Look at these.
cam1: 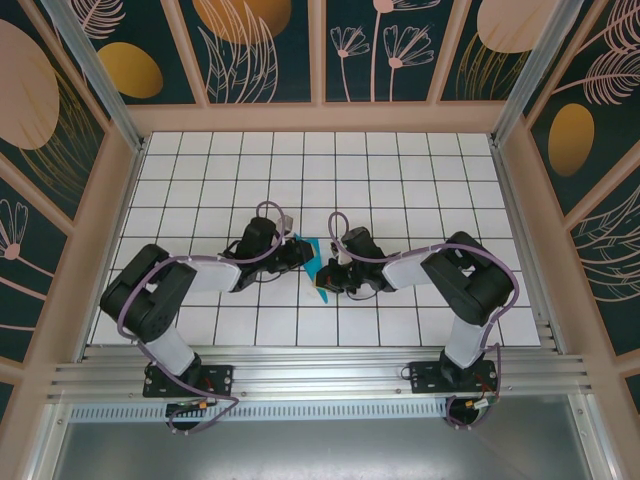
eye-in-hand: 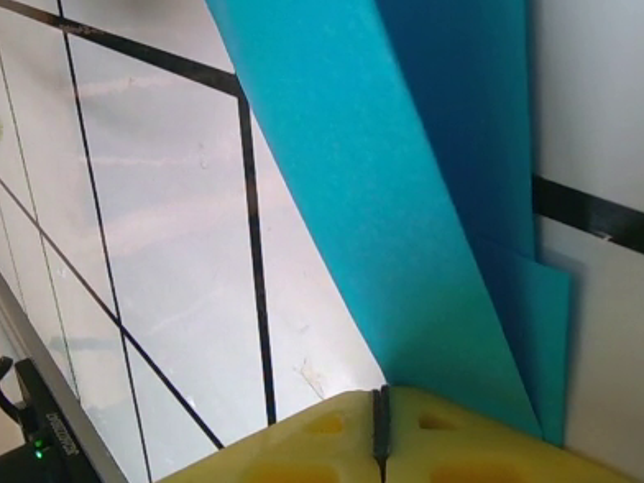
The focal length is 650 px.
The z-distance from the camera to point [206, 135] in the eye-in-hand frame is 5 inches.
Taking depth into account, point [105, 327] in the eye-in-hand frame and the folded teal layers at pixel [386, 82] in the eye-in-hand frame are 8 inches apart.
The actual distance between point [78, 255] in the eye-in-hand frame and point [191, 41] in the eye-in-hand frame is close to 6 inches.
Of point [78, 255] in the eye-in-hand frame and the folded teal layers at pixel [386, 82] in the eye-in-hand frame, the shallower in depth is the folded teal layers at pixel [386, 82] in the eye-in-hand frame.
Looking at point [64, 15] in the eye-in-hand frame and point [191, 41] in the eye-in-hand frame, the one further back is point [64, 15] in the eye-in-hand frame.
